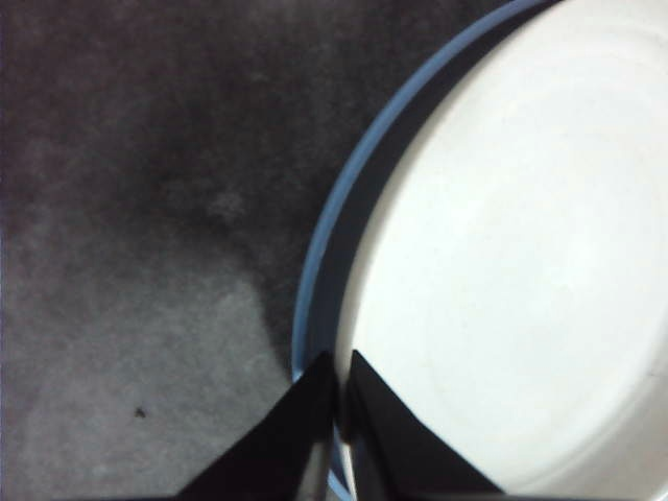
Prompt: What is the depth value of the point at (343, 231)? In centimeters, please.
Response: 11.6

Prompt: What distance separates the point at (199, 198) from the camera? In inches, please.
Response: 5.1

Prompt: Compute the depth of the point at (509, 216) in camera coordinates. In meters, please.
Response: 0.150

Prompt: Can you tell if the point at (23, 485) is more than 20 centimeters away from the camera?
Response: no

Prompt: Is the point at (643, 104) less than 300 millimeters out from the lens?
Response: yes

